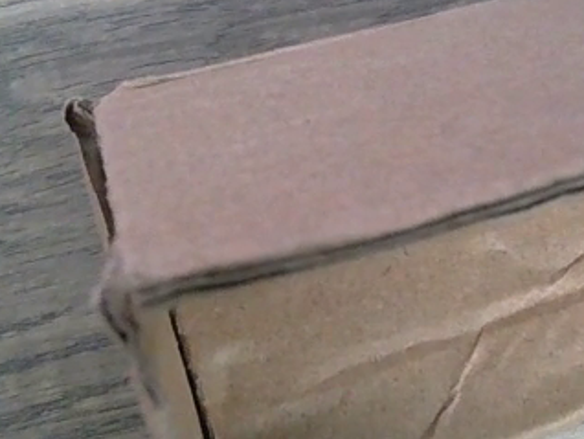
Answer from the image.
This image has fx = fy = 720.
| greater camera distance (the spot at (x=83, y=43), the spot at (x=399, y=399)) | The spot at (x=83, y=43). |
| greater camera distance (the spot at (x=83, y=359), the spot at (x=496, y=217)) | The spot at (x=83, y=359). |
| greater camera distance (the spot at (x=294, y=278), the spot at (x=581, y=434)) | The spot at (x=581, y=434). |
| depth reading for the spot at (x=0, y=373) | 15.6 centimeters. |
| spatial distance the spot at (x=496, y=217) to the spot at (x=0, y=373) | 11.4 centimeters. |
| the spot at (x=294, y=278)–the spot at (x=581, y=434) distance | 11.3 centimeters. |
